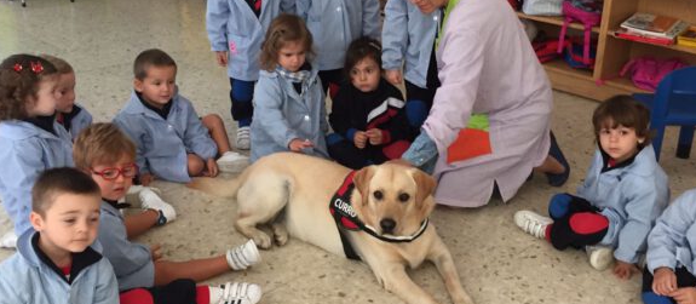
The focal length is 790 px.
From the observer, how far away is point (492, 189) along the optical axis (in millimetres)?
3075

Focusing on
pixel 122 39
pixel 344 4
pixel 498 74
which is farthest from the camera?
pixel 122 39

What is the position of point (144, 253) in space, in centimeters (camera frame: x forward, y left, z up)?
(239, 61, -31)

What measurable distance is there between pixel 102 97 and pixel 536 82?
7.88ft

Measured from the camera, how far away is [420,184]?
246cm

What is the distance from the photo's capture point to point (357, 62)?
3384 millimetres

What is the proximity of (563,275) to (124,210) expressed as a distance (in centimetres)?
166

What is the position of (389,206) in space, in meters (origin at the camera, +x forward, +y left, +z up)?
(2.42, -0.13, -0.17)

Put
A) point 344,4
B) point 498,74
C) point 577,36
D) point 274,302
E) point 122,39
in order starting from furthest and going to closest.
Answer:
point 122,39
point 577,36
point 344,4
point 498,74
point 274,302

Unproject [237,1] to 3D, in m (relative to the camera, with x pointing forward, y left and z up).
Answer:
(3.72, 0.52, 0.71)

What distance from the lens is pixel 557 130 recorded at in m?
3.97

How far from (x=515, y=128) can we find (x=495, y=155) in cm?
13

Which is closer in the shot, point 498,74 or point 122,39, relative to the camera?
point 498,74

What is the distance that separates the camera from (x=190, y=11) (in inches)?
252

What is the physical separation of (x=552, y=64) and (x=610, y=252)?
210 centimetres

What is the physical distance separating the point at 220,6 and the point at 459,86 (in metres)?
1.52

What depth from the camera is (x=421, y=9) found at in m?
2.81

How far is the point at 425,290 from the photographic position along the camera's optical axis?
255 cm

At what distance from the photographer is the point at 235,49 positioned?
3.82 meters

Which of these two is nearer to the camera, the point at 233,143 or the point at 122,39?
the point at 233,143

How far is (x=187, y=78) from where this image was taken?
4.67 meters

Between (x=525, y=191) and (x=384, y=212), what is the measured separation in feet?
3.52

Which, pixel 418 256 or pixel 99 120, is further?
pixel 99 120
